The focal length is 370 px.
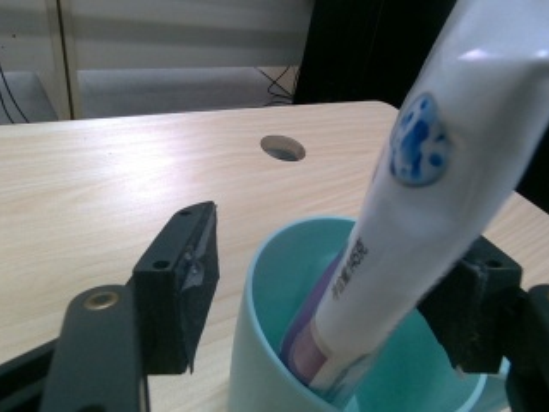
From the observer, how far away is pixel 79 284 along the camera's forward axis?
22.1 cm

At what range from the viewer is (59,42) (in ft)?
3.997

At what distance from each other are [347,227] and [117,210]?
0.183 metres

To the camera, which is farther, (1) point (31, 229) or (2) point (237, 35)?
(2) point (237, 35)

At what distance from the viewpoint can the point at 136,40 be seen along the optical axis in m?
1.356

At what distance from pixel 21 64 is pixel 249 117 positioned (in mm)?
1162

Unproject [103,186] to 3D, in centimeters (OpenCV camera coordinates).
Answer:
(-13.3, -1.5, 29.0)

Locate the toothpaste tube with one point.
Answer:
(416, 198)

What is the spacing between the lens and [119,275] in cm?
23.2

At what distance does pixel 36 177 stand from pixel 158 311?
26.3 centimetres

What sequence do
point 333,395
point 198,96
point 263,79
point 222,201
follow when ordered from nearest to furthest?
point 333,395 < point 222,201 < point 198,96 < point 263,79

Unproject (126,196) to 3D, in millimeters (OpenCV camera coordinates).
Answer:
(-114, -7, 287)

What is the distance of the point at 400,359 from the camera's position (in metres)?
0.171

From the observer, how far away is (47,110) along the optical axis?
1486 mm

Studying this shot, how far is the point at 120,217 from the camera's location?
0.883 ft

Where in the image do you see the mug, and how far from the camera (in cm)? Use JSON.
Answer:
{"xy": [266, 363], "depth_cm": 10.7}

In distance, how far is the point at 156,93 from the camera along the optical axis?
182.3 cm

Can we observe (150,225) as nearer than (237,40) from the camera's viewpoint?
Yes

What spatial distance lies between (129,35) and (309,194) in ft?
4.191
